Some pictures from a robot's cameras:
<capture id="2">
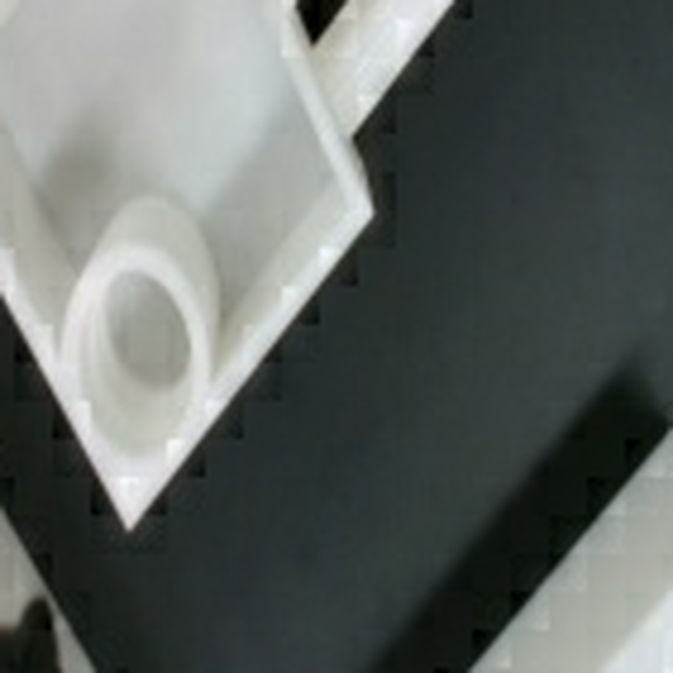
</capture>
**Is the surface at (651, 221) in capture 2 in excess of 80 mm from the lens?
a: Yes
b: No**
a

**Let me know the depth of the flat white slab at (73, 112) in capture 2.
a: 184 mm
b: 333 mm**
a

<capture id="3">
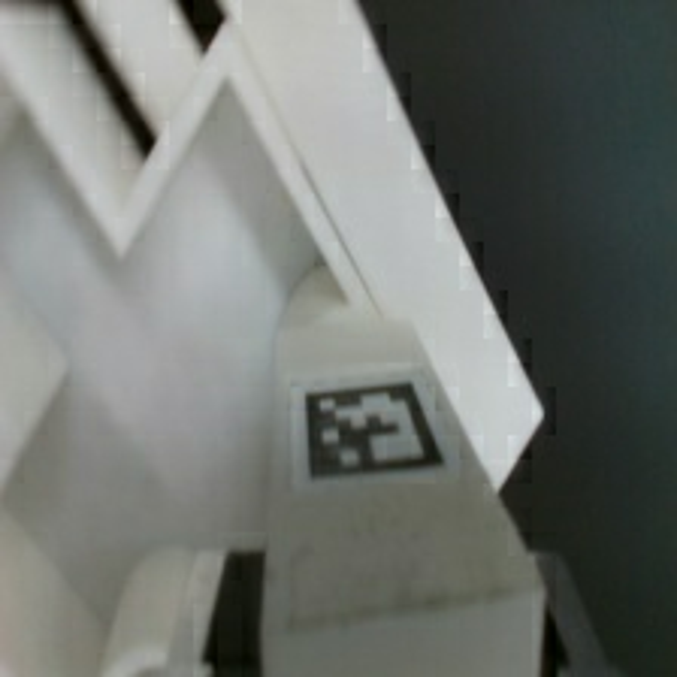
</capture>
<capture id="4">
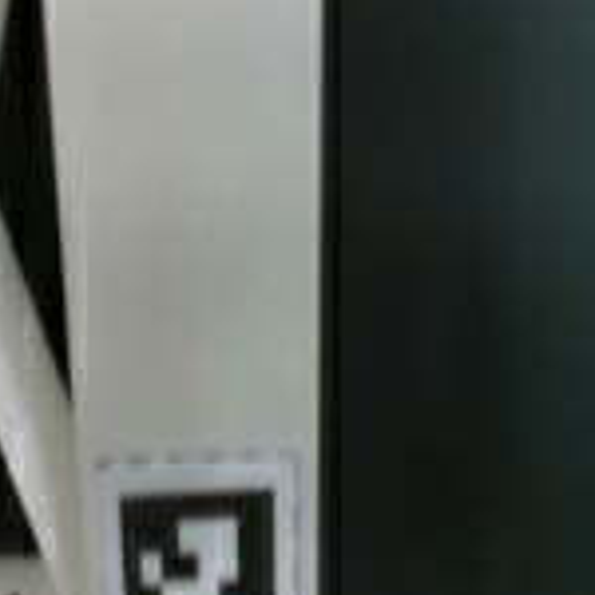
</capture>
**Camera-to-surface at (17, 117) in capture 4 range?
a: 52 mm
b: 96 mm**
b

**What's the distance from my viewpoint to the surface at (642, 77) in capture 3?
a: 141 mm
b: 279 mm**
a

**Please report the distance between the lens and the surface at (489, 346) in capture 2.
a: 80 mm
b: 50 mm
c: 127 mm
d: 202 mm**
d

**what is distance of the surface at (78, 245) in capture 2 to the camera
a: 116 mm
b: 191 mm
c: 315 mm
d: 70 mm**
b

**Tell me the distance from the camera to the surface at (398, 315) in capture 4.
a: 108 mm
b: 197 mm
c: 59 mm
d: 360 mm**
a

